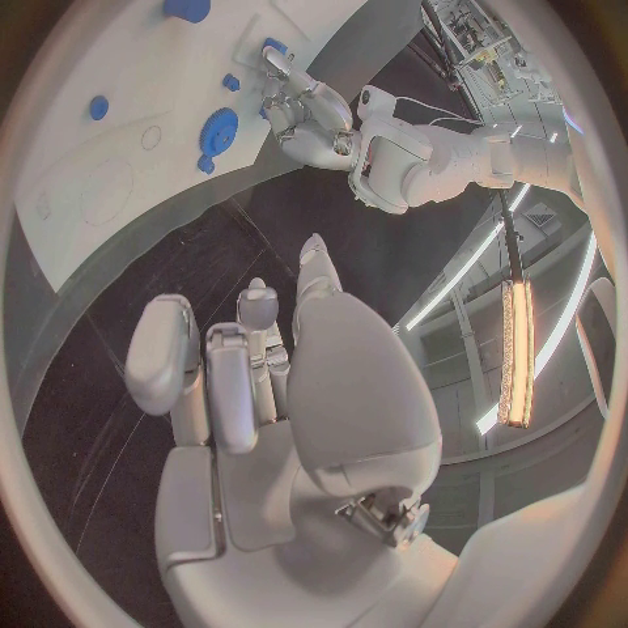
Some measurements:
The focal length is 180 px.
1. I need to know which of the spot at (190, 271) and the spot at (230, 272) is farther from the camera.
My answer is the spot at (230, 272).
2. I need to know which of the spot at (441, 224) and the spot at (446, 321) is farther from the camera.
My answer is the spot at (446, 321).
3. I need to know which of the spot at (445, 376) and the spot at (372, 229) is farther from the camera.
My answer is the spot at (445, 376).
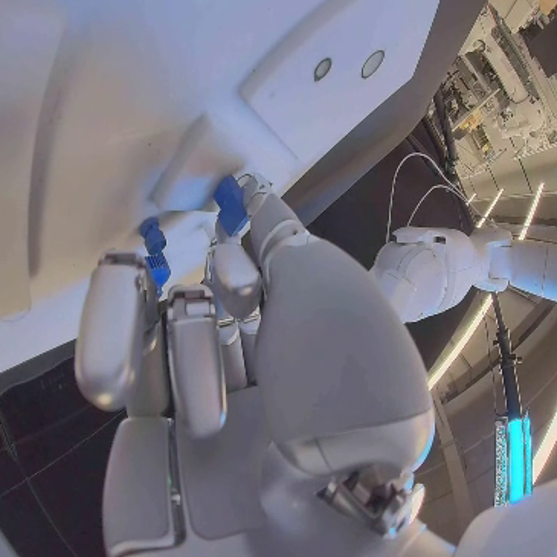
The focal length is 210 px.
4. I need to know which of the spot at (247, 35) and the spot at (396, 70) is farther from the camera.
My answer is the spot at (396, 70).
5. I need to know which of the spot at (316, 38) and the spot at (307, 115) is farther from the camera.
My answer is the spot at (307, 115).
